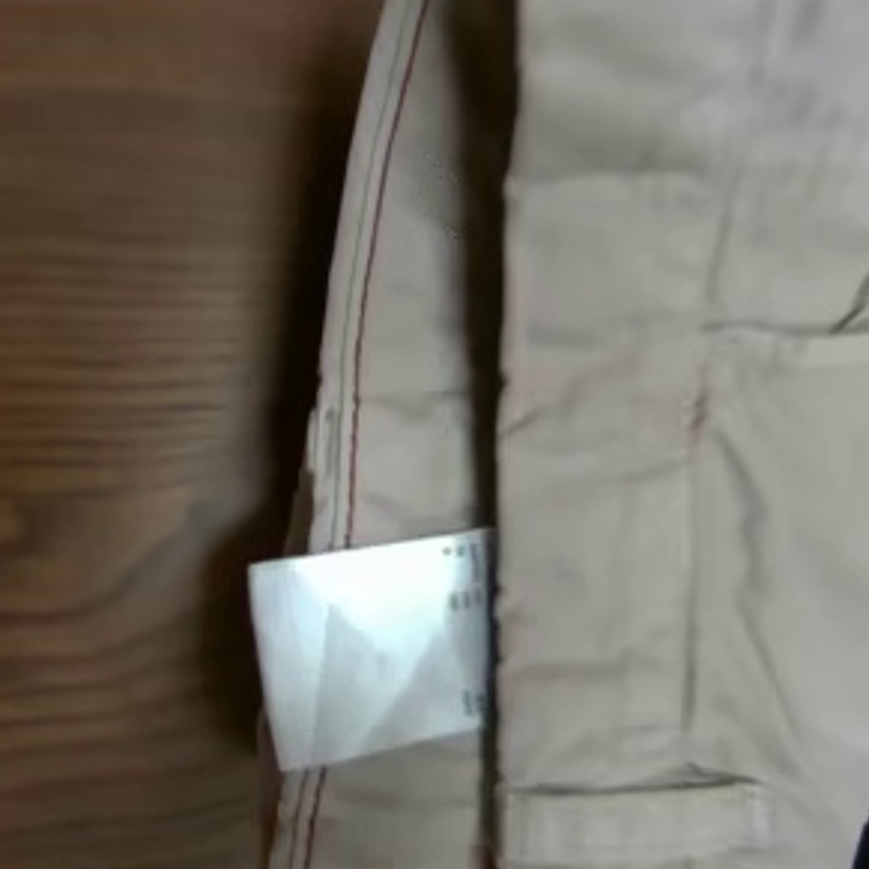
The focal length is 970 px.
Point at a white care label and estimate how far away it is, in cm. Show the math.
Position in the image: (377, 613)
Opposite edges: (260, 668), (490, 634)
Size in pixels = sqrt((490 - 260)**2 + (668 - 634)**2) = 232 px
Actual size ~ 4.3 cm
Distance = focal length * actual size / size in pixels = 970 * 4.3 / 232 = 18.0 cm
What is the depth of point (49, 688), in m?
0.21
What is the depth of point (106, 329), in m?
0.21
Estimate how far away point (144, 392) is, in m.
0.21
